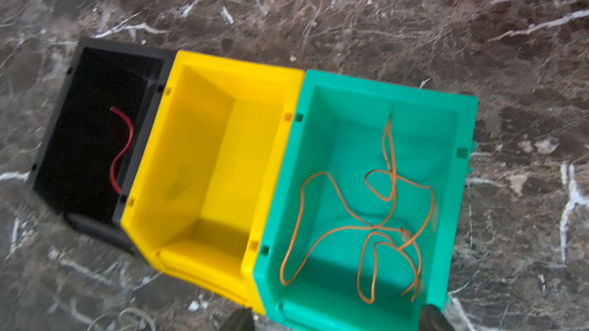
**Would pulling the yellow plastic bin at (199, 202) to the right bring it closer to the centre of the photo?**
yes

**If a marble started at the yellow plastic bin at (199, 202) and rolled straight toward the left edge of the photo, would it cross the photo's centre line?**
no

